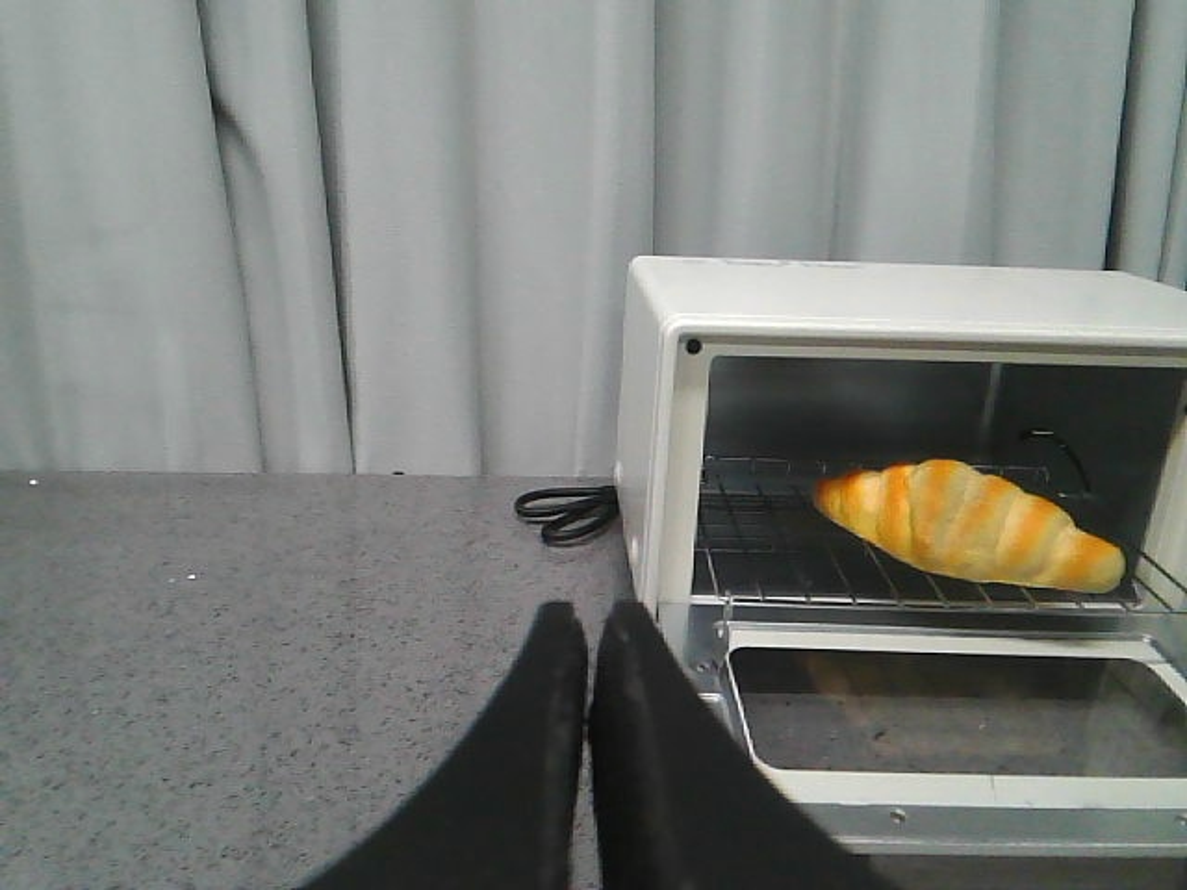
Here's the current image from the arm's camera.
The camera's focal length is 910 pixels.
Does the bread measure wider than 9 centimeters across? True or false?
false
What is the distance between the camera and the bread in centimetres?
46.6
